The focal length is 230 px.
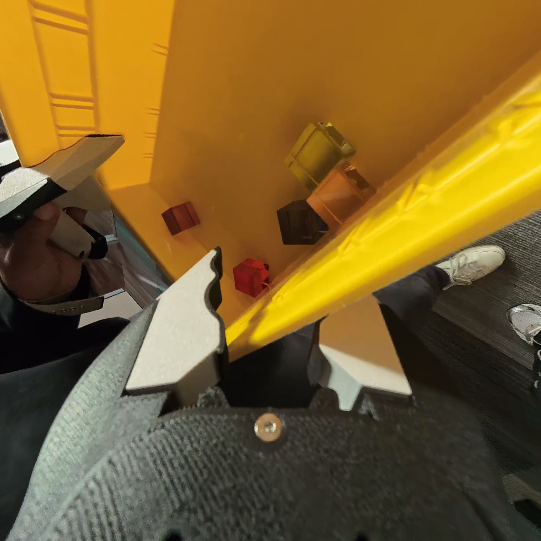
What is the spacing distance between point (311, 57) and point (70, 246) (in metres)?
0.28

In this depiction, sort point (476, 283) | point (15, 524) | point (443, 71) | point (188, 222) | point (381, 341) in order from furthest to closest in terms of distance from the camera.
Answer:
point (476, 283) → point (188, 222) → point (443, 71) → point (381, 341) → point (15, 524)

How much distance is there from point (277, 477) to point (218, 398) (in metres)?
0.02

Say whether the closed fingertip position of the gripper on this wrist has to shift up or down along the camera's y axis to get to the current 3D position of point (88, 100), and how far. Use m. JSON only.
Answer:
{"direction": "up", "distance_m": 0.113}

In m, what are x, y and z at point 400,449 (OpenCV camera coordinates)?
(0.027, 0.037, 0.047)

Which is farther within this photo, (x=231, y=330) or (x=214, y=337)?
(x=231, y=330)

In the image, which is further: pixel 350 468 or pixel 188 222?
pixel 188 222

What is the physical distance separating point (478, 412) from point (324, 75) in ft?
4.62

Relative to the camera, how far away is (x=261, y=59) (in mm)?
137

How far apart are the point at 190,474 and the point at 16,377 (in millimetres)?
284

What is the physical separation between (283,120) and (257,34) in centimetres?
4.6

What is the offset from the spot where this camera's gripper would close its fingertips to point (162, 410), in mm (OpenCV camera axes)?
(-27, 49, -96)

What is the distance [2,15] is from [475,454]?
263 millimetres

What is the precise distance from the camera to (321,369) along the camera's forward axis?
0.240ft

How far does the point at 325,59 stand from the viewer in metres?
0.12

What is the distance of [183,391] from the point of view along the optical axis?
63 millimetres

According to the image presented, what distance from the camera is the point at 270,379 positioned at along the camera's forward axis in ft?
0.73

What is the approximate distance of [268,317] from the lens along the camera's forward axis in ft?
0.32

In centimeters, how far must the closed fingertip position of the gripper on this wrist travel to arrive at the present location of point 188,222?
12.7

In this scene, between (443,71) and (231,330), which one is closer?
(443,71)

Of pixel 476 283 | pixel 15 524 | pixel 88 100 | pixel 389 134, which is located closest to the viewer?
pixel 15 524

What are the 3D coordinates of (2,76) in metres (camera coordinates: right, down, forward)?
(-0.160, -0.116, 0.136)

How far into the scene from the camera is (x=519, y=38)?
0.08 m

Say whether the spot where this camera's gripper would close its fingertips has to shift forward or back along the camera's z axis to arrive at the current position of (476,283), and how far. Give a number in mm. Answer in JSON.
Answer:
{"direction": "forward", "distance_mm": 667}

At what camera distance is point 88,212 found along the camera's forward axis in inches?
117.65

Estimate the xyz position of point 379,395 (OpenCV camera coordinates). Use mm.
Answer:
(29, 33, 60)

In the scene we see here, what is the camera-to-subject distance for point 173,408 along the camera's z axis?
61 millimetres
